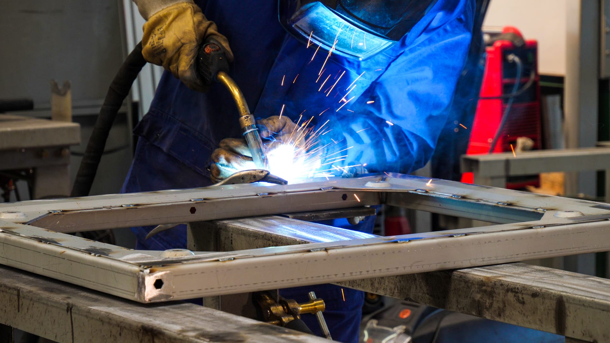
the red welding machine at [508, 100] real width: 0.8 ft
